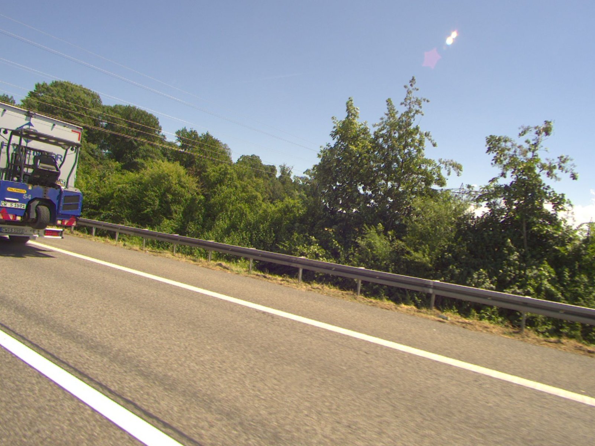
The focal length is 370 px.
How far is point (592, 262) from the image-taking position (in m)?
9.05

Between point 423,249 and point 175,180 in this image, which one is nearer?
point 423,249

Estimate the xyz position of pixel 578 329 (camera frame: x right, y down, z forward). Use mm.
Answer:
(6823, 2495, 8389)

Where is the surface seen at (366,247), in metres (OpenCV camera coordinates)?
(2.24, 0.77, 11.71)

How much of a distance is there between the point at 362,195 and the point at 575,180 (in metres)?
6.45

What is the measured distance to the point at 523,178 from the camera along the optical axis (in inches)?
446

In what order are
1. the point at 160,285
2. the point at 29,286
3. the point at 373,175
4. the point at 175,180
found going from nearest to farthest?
1. the point at 29,286
2. the point at 160,285
3. the point at 373,175
4. the point at 175,180

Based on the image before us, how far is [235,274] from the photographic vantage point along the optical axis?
1133cm

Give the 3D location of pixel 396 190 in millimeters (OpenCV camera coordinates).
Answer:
(3792, -1212, 13876)

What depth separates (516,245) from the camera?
1023 cm

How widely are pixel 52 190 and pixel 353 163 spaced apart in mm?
9304

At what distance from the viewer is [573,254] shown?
30.5ft

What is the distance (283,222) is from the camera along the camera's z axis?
53.2 ft

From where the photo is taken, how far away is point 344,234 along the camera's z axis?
13.5 metres

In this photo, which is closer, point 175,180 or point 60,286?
point 60,286

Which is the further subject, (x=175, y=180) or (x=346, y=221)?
(x=175, y=180)

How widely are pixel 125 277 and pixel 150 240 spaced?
9.93 meters

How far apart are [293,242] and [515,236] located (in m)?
7.29

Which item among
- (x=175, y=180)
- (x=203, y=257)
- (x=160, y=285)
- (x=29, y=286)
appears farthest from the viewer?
(x=175, y=180)

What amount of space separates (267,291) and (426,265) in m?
5.05

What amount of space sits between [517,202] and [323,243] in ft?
21.7

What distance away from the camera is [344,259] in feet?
44.3

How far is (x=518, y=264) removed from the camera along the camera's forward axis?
379 inches
